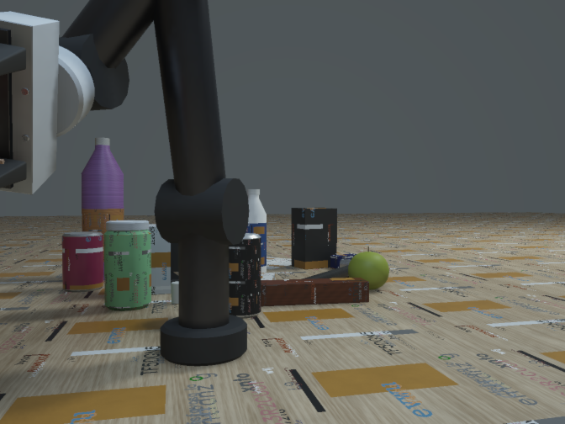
Looking through the camera, the can at [82, 262] is about 0.922 metres away.
Of the jar at [127, 265] and the spot at [435, 423], the one with the larger depth is the jar at [127, 265].
A string stretched from the jar at [127, 265] to the can at [82, 262] would measure 0.210 metres.
Between the spot at [375, 272] and the box at [314, 291], the distance is 0.155 metres.
